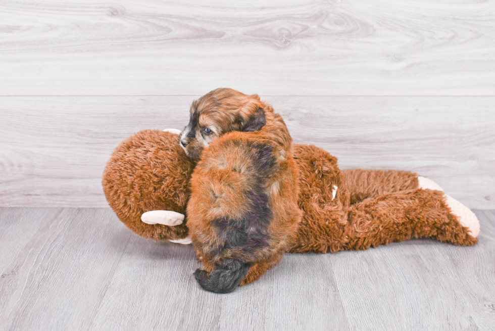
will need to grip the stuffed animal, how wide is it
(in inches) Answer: 7.2
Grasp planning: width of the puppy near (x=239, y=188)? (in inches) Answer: 4.6
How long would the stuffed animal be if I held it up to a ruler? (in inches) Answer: 19.5
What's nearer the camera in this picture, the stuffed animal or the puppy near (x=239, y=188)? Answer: puppy
